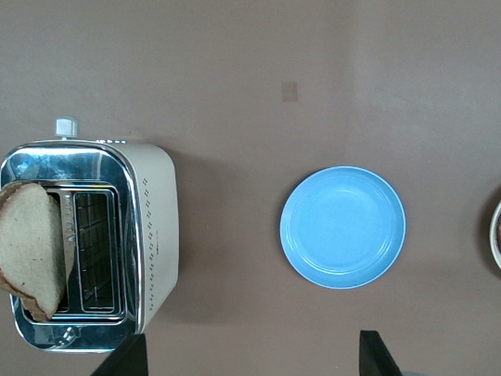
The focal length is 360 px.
Q1. Imagine wiping the image blank with a sideways stroke beginning at the left border. Does the plate at pixel 342,224 vanish ahead of the centre point?
A1. No.

Q2. To bring the toaster and the gripper together by moving only the gripper, which way should it go in the camera view: right or left?
A2. Left.

Q3. If I crop the image to keep only what lies right of the gripper, will the toaster still be in the crop?
A3. No.

